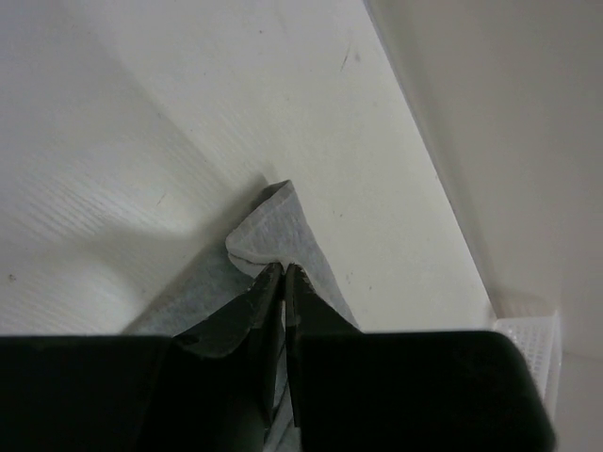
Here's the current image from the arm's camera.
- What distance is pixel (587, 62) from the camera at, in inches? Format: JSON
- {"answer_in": 12.8}
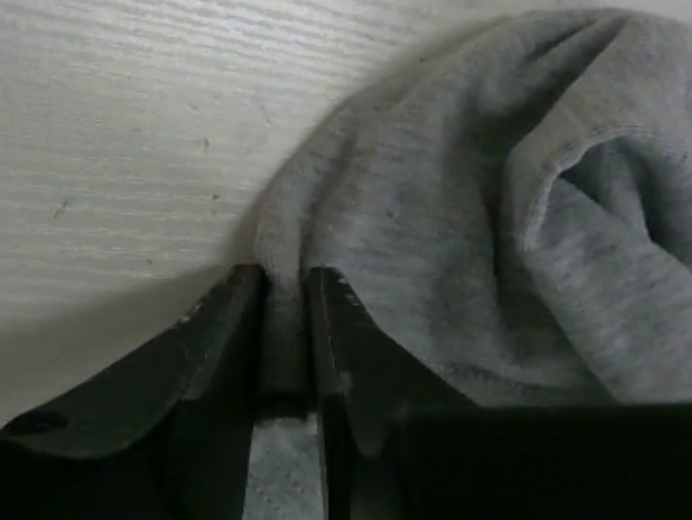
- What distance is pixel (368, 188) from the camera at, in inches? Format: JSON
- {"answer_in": 5.9}
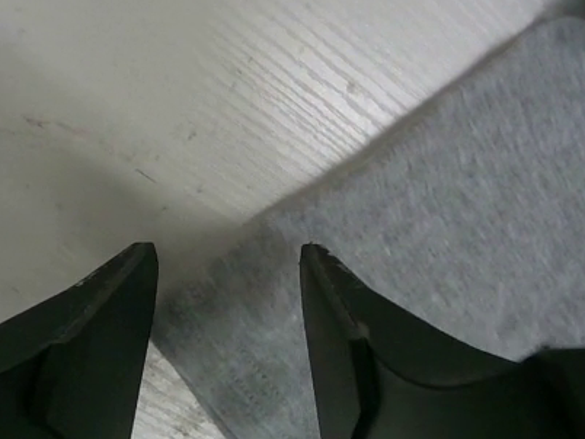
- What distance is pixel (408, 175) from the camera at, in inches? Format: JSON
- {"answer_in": 6.6}
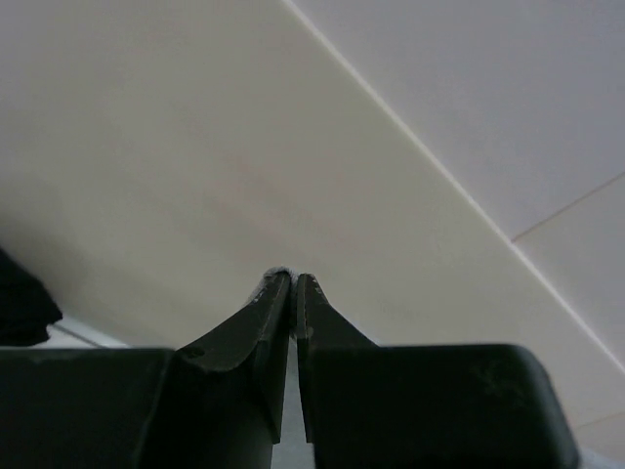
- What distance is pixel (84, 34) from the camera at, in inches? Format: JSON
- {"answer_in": 13.7}
